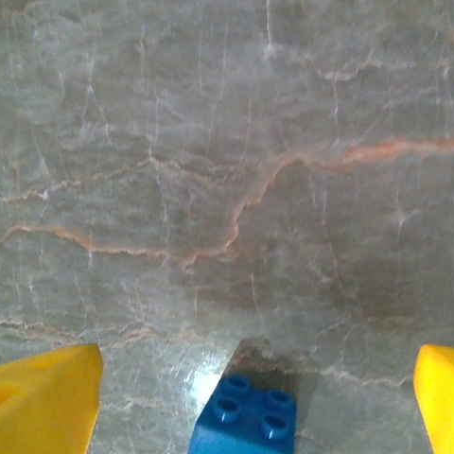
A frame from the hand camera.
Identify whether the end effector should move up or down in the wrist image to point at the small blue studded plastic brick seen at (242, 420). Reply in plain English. Down, toward the small blue studded plastic brick seen at (242, 420).
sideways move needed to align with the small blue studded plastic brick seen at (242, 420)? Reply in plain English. Estimate: 0.2 inches left.
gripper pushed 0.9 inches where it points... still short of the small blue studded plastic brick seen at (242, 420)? no
